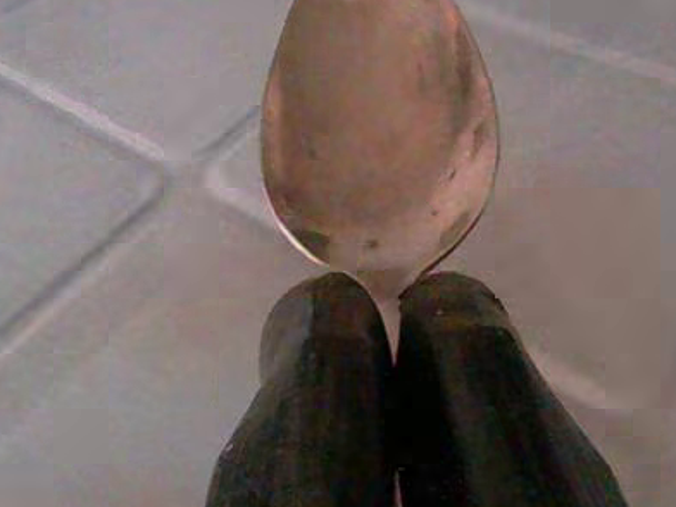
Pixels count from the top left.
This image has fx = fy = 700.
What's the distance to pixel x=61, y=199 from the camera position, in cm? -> 14.4 centimetres
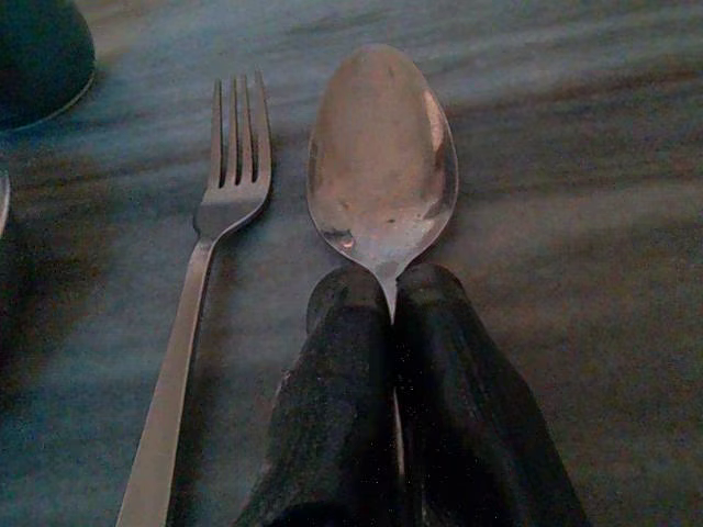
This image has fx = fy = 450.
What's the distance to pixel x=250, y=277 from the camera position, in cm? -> 12.0 centimetres
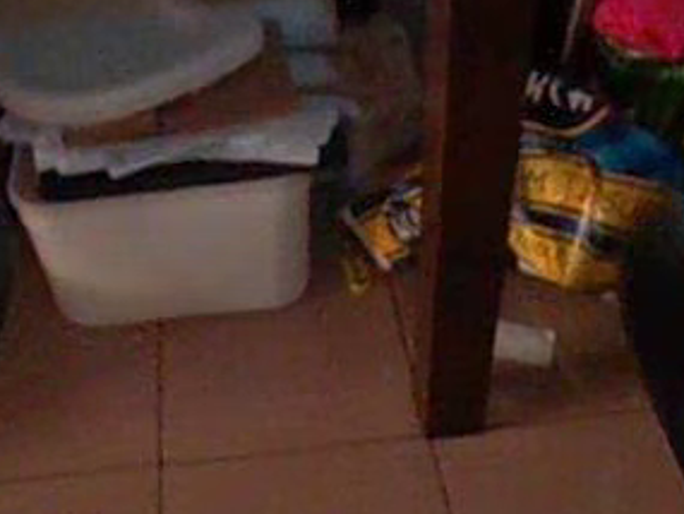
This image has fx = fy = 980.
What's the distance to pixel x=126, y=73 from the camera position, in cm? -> 98.5 centimetres
